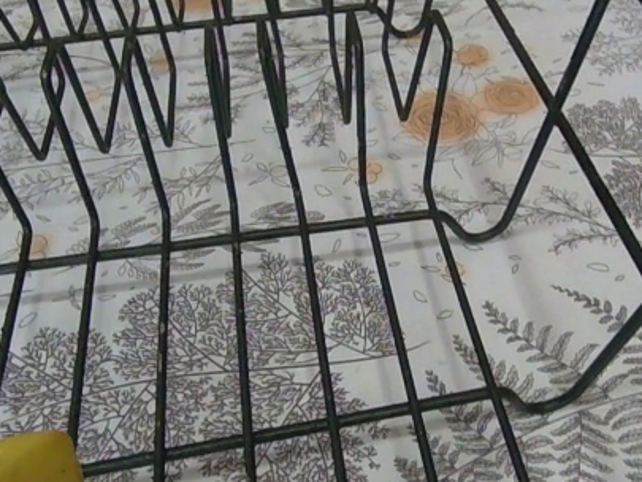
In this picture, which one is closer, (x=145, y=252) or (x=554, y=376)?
(x=554, y=376)

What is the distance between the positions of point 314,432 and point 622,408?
107mm

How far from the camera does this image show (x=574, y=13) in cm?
35.6

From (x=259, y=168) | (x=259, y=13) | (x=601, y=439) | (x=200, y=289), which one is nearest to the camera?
(x=601, y=439)

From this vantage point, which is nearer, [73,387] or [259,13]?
[73,387]

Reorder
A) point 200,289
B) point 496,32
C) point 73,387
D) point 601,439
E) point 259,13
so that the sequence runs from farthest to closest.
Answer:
point 259,13, point 496,32, point 200,289, point 73,387, point 601,439

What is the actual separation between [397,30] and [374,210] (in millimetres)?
131

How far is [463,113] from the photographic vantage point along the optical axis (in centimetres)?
30.7

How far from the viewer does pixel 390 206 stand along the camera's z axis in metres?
0.271

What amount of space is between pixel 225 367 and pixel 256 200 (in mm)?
81

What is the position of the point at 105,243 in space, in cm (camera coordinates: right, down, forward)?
(-9.0, 0.1, 27.1)

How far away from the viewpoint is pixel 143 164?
298 millimetres

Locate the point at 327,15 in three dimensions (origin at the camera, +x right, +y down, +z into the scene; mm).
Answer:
(4, -133, 360)

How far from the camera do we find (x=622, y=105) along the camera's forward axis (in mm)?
303

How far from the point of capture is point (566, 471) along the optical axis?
0.196 metres

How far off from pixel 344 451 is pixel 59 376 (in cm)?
10.7

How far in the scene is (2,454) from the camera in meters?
0.087

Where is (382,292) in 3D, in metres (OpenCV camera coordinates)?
(0.024, 0.020, 0.241)

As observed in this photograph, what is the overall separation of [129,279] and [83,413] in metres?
0.056

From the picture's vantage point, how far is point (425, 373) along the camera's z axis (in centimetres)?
22.2

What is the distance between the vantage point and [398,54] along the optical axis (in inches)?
13.39

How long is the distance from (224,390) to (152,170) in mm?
103

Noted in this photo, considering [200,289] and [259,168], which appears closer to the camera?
[200,289]
